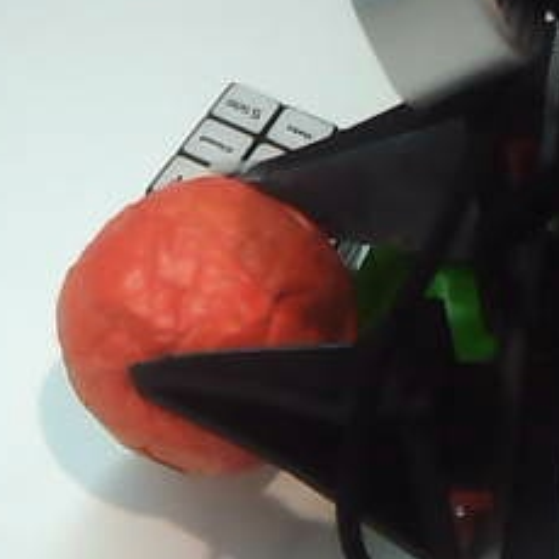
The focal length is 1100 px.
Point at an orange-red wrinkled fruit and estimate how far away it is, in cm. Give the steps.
Pixel: (210, 263)
Edge pixels: (112, 431), (285, 206)
Size in pixels = sqrt((285 - 112)^2 + (431 - 206)^2) = 284 px
Real size ≈ 6.8 cm
Depth = focal length * real size / size in pixels = 1100 * 6.8 / 284 = 26.3 cm
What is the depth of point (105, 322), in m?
0.253
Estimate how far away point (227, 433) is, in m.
0.242
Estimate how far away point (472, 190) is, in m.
0.235
